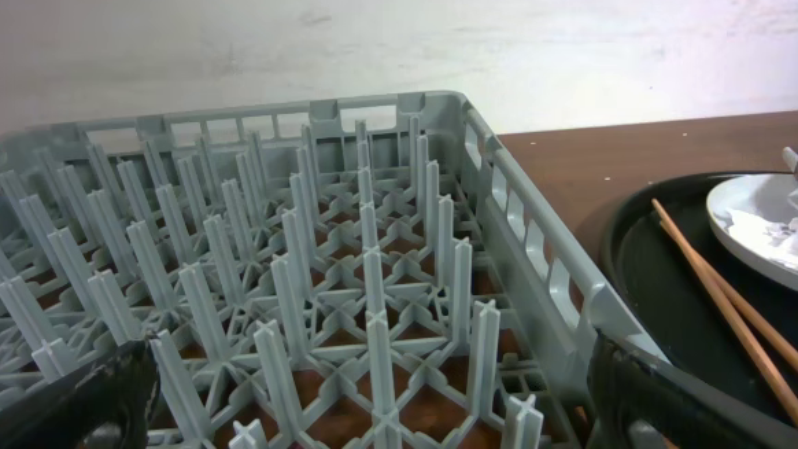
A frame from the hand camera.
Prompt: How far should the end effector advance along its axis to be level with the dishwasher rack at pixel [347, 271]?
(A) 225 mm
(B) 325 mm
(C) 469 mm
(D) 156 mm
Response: (A)

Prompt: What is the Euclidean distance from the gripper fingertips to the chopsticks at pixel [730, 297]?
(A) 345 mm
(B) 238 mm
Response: (A)

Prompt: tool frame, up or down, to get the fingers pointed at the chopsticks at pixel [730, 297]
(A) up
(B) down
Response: (B)

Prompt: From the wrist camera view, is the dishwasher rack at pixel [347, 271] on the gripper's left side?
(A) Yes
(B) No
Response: (A)

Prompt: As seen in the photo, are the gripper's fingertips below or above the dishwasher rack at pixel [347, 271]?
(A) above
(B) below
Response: (B)

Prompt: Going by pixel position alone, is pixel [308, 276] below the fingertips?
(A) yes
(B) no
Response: (B)

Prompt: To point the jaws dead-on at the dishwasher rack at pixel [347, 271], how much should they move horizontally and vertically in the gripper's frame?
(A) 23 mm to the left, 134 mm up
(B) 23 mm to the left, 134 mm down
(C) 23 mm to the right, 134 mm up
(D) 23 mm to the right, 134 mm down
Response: (B)

